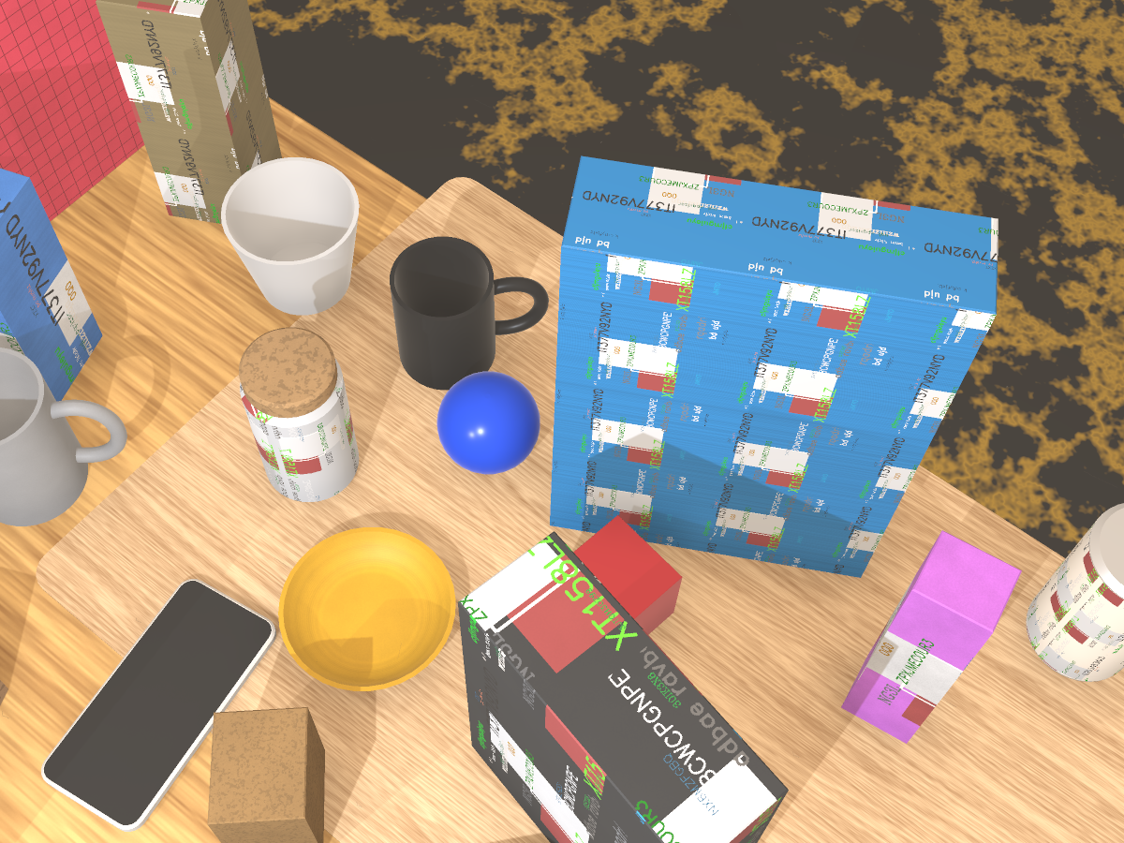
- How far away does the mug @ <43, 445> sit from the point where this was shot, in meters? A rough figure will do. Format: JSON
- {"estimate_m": 0.85}
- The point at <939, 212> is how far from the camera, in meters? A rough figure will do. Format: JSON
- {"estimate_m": 0.67}
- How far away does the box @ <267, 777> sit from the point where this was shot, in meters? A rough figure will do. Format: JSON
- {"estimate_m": 0.74}
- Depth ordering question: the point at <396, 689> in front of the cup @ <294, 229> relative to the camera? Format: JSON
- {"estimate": true}
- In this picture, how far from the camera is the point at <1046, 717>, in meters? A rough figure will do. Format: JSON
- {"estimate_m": 0.86}
